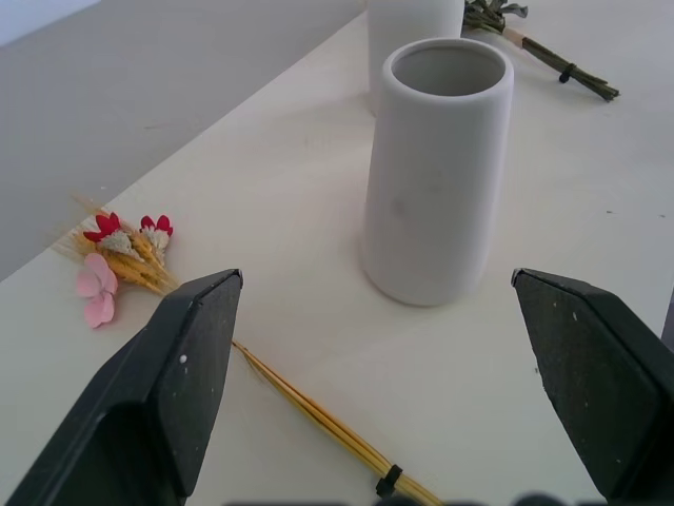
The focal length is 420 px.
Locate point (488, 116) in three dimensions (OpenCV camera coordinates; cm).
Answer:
(6.2, -5.8, 16.9)

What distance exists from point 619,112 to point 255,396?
0.38 metres

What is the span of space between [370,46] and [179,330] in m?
0.33

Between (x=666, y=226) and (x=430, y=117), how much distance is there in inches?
8.61

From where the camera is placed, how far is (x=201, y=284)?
88mm

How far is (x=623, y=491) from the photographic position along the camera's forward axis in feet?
0.22

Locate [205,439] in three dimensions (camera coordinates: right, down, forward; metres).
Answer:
(-0.025, 0.034, 0.077)

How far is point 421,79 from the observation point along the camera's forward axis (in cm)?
20.3

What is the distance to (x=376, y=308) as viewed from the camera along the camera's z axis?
25.6cm

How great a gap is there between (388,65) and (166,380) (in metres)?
0.16

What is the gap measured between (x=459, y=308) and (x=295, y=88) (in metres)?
0.29

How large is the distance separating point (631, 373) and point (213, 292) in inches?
2.89

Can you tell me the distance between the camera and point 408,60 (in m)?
0.19

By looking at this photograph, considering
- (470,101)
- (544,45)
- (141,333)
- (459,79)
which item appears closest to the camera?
(141,333)

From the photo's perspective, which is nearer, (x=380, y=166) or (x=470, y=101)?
(x=470, y=101)

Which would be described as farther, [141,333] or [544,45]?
[544,45]

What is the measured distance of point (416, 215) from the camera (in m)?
0.20

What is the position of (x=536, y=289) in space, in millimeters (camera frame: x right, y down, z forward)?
(45, 7, 92)

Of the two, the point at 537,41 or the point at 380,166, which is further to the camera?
the point at 537,41

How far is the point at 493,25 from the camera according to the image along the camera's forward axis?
430 millimetres

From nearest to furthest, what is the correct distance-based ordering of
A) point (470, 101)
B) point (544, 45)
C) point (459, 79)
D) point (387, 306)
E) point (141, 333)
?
point (141, 333), point (470, 101), point (459, 79), point (387, 306), point (544, 45)

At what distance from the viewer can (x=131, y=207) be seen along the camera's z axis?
0.33m

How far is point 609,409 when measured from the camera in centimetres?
6.8
